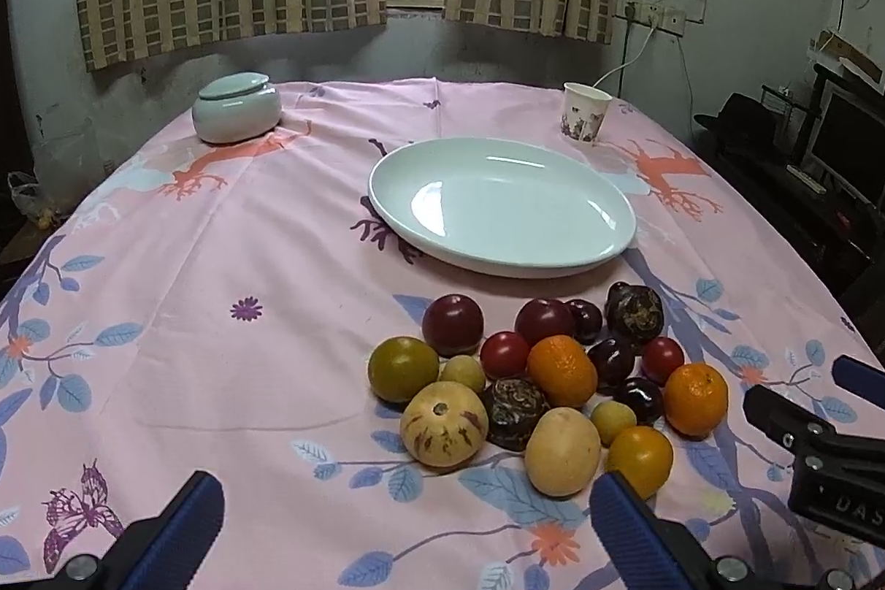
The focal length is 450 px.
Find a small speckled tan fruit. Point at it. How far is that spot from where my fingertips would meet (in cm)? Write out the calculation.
Where the fingertips would meet: at (403, 461), depth ≈ 13.1 cm
Small speckled tan fruit: at (442, 423), depth ≈ 21.9 cm
Forward = object depth − fingertip depth = 21.9 − 13.1 = 8.8 cm
Right of the fingertips ≈ 1.9 cm
Down from the fingertips ≈ 0.4 cm
Distance = √(forward² + right² + down²) = √(8.8² + 1.9² + 0.4²) = 9.0 cm
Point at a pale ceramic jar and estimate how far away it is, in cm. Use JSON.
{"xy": [236, 107], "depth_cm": 53.4}
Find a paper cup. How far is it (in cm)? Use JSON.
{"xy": [585, 104], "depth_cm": 51.8}
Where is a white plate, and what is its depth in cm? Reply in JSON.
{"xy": [487, 206], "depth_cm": 42.1}
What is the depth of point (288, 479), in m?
0.224
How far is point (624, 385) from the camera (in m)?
0.252
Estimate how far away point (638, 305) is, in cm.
28.3
